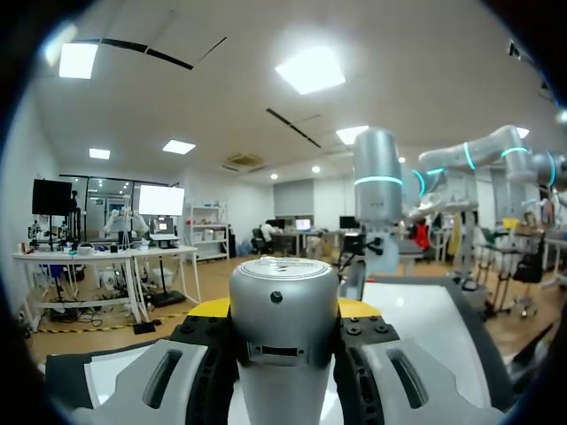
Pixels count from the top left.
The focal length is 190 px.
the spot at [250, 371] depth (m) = 0.07
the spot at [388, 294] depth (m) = 0.55
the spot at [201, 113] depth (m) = 2.28
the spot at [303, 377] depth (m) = 0.06
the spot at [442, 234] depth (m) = 3.66
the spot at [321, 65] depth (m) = 1.41
